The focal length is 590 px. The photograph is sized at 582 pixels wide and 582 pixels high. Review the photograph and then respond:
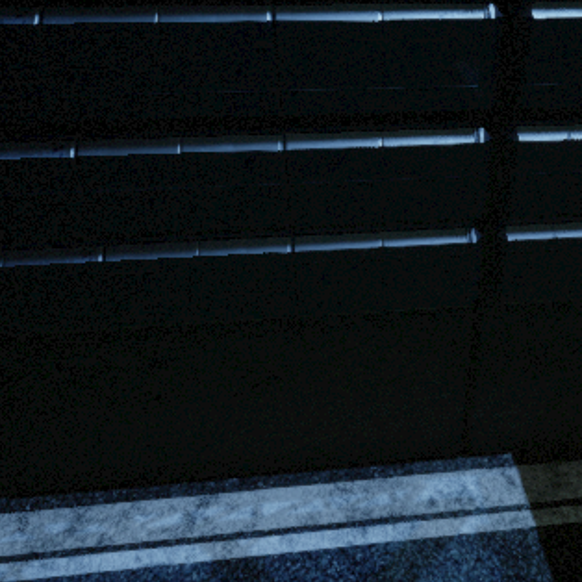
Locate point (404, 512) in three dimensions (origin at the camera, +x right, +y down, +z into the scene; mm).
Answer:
(1221, 2243, 6454)

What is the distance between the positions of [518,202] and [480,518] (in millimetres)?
3437

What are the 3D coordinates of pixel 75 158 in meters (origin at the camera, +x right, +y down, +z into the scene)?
(-1.54, -1.00, 4.59)

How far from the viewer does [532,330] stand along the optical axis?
5719mm

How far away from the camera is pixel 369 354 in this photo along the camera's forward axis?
19.5 ft

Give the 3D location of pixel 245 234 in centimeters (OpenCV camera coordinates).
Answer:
(-36, -50, 512)

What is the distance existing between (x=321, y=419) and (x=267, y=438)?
61 centimetres

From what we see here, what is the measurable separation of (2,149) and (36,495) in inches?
162

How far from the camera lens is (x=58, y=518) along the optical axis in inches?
275

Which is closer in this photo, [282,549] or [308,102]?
[308,102]

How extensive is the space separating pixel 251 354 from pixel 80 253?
180 centimetres

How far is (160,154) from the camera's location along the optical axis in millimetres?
4534

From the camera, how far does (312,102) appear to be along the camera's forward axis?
4.21 m

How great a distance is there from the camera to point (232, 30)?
3.94 m

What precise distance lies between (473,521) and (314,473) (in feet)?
5.82

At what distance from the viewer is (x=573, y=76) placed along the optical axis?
3959 mm

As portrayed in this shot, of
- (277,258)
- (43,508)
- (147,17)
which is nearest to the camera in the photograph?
(147,17)

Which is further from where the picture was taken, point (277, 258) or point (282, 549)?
point (282, 549)

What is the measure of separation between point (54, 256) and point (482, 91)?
11.9ft

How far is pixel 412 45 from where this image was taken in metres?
3.91

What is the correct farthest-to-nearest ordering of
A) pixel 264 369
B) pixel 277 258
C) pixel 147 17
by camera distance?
pixel 264 369, pixel 277 258, pixel 147 17

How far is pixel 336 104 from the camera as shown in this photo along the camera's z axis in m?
4.21

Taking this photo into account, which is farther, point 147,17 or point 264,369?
point 264,369
